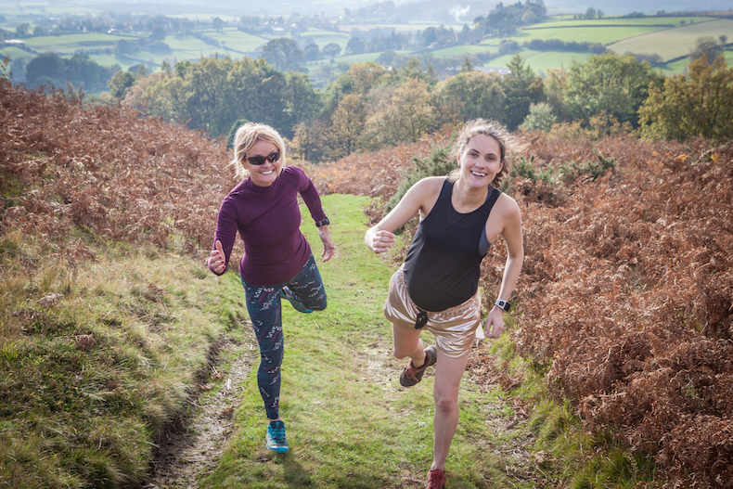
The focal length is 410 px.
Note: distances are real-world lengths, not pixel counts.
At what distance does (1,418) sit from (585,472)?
4.86m

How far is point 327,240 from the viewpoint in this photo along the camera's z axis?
4668 mm

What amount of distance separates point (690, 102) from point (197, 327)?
41810mm

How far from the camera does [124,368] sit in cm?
424

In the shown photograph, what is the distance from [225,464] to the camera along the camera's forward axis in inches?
149

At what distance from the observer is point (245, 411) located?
4.60m

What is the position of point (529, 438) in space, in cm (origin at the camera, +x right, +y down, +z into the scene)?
(175, 208, 439)

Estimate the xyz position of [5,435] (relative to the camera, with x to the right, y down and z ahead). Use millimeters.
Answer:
(-2725, 1441, 3082)

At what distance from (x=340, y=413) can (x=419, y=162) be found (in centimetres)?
879

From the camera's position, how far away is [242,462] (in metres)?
3.82

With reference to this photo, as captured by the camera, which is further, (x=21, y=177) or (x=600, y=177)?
(x=600, y=177)

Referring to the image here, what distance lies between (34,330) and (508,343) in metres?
5.72

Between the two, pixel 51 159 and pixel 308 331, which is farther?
pixel 51 159

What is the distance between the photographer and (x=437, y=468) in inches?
137

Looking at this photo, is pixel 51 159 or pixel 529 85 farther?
pixel 529 85

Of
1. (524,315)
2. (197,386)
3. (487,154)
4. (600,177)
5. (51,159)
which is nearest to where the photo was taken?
(487,154)

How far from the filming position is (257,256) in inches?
150

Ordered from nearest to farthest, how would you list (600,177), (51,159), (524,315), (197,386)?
(197,386), (524,315), (51,159), (600,177)

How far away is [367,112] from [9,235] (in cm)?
6926

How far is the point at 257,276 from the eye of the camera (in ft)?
12.5

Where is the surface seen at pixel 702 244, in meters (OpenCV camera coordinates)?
(4.98, 0.00, 6.05)

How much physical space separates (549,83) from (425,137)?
2548 inches

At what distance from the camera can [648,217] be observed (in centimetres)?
746
